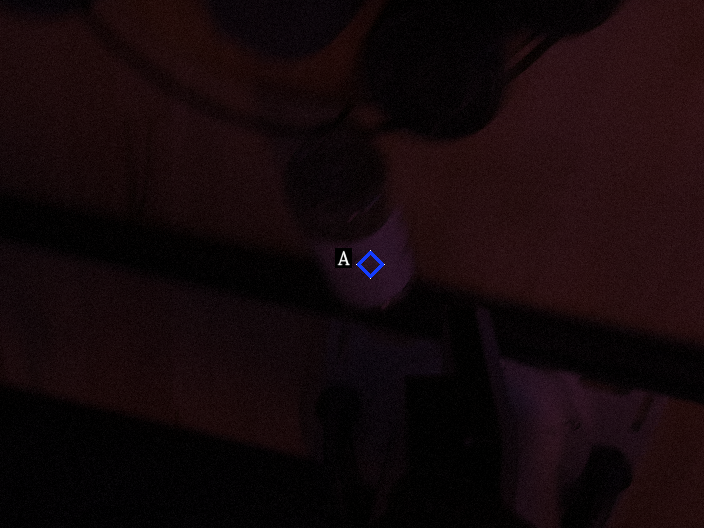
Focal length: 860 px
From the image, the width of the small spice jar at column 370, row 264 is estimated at 0.04 m.
